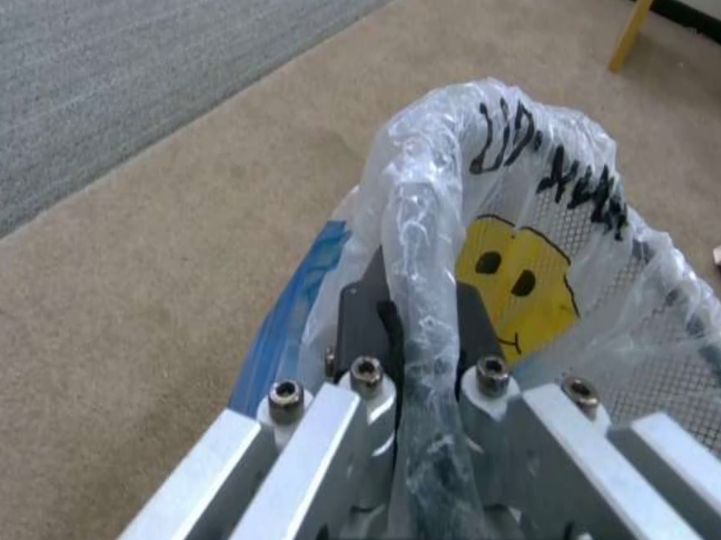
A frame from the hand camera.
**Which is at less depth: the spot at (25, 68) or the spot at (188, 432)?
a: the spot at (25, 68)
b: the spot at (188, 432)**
b

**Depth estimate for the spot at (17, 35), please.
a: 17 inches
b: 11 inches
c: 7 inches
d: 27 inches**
d

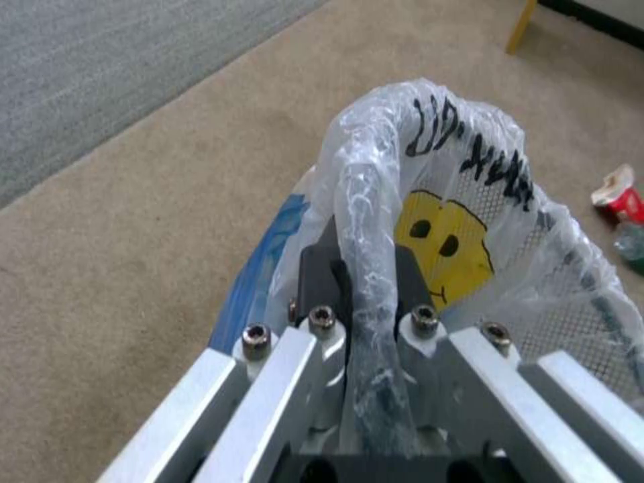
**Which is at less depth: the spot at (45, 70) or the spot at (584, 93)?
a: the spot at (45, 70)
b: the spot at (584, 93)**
a

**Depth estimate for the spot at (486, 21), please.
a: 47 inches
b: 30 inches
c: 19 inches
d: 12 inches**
a

